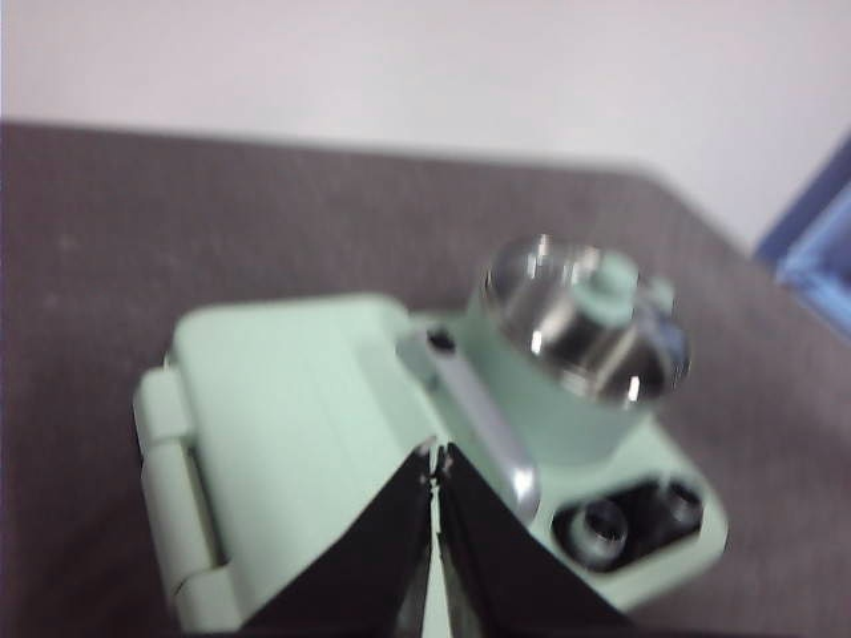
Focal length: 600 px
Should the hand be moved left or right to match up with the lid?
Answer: Right.
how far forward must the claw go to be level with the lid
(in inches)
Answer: About 11.9 inches.
